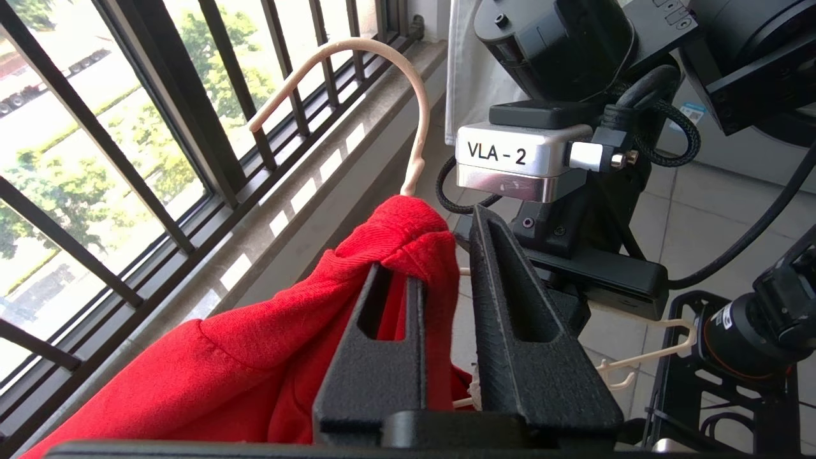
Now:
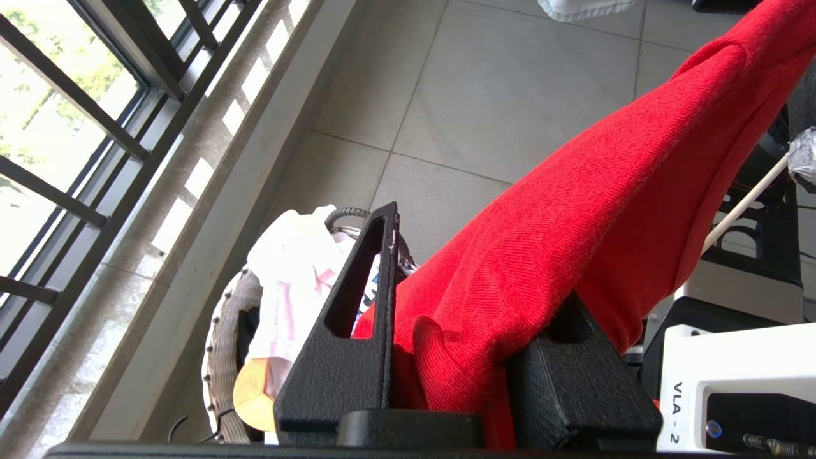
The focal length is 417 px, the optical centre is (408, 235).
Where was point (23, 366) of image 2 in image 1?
[27, 426]
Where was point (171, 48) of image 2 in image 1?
[238, 166]
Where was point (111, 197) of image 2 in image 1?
[153, 282]
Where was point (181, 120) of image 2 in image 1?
[230, 224]
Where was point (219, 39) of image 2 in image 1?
[278, 163]
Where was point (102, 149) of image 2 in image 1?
[159, 242]
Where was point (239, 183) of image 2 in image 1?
[267, 283]
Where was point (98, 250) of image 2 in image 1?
[127, 327]
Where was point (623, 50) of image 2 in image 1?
[653, 207]
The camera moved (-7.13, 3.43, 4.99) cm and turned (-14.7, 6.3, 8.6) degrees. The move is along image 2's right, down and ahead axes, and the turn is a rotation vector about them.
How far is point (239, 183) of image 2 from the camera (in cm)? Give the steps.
In image 1: (267, 283)
Lens distortion: small
Corrected for the turn = (267, 283) rotated by (14.7, -6.3, -8.6) degrees = (215, 201)
Shift in x = 215 - 239 = -24 px
Pixels from centre = 215 - 408 = -193 px
Depth = (focal length * move right - pixels from centre * move ahead) / shift = (417 * (-7.13) - (-193) * 4.99) / (-24) = (-2973.21 - (-963.07)) / (-24) = -2010.14 / (-24) = 83.8 cm
